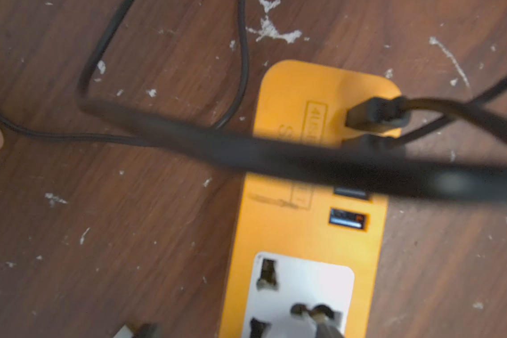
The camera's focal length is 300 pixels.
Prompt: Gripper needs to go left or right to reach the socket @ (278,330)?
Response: Right

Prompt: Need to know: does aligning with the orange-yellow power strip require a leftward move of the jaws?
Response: No

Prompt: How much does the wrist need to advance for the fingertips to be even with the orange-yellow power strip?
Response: Approx. 20 mm

